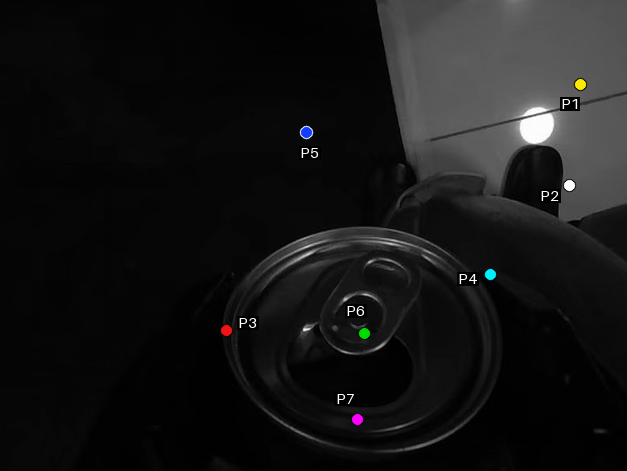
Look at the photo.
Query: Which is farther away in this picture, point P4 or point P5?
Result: Point P5.
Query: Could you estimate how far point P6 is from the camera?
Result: 8.1 cm.
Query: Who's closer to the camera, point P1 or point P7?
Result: Point P7.
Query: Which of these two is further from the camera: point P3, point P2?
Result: Point P2.
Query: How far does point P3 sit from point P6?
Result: 2.4 cm.
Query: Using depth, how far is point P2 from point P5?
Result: 34.1 cm.
